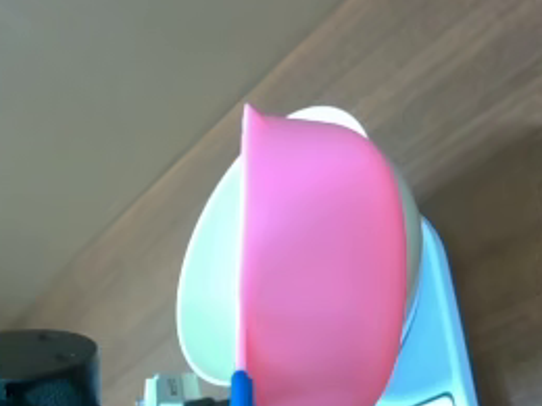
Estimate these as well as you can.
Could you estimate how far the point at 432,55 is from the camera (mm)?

505 millimeters

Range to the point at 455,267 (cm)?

39.9 centimeters

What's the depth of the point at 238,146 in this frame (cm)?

68.5 centimeters

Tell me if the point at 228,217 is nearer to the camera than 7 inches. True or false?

false

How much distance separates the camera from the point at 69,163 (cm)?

79.1 centimeters

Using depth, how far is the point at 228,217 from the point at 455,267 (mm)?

147 millimeters

